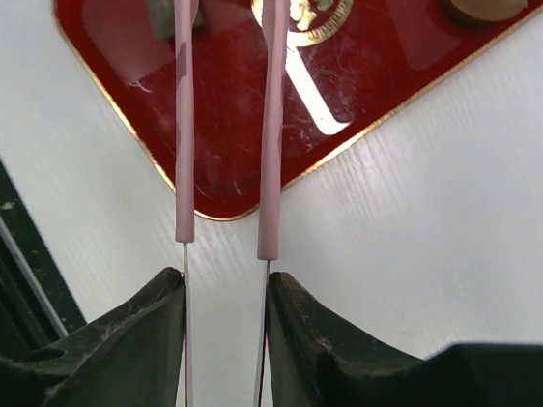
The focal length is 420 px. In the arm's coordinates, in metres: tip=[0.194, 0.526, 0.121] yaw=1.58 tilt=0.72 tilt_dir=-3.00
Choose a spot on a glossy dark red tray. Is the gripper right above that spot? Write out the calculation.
Glossy dark red tray: at (382, 43)
Where the gripper would land: (247, 226)
Error right in the picture ~ 0.072 m
Error up in the picture ~ 0.103 m
Picture right, in the arm's axes = (cos(yaw), sin(yaw)) = (cos(1.58), sin(1.58)) = (-0.009, 1.000)
Picture up, in the arm's axes = (-sin(yaw), cos(yaw)) = (-1.000, -0.009)
Move = error right * picture right + error up * picture up = 0.072 * (-0.009, 1.000) + 0.103 * (-1.000, -0.009) = (-0.104, 0.071) m
Goal = tip + move = (0.194, 0.526) + (-0.104, 0.071) = (0.090, 0.597) m
Distance to move = sqrt((-0.104)**2 + 0.071**2) = 0.126 m
Lined up (within 0.02 m)? 0.126 >= 0.02, so no
